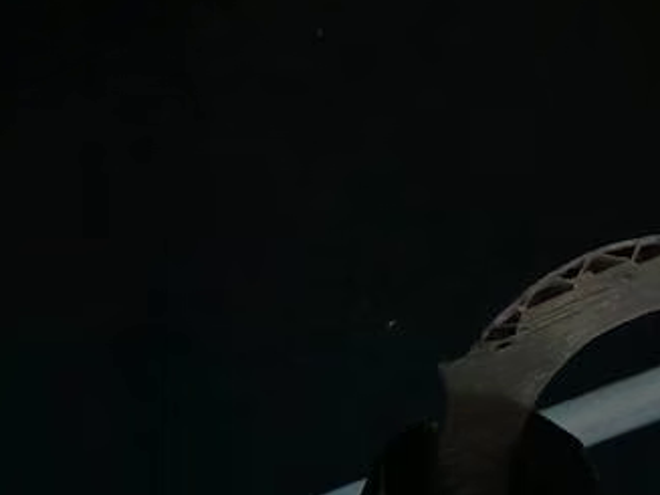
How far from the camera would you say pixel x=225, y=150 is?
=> approximately 436 mm
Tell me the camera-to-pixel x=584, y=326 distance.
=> approximately 84 mm
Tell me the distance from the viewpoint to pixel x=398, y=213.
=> approximately 448 mm
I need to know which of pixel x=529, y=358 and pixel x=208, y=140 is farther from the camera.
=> pixel x=208, y=140
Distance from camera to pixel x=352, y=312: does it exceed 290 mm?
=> yep
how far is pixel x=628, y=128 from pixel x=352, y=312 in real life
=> approximately 185 mm
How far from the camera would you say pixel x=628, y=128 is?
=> approximately 444 mm
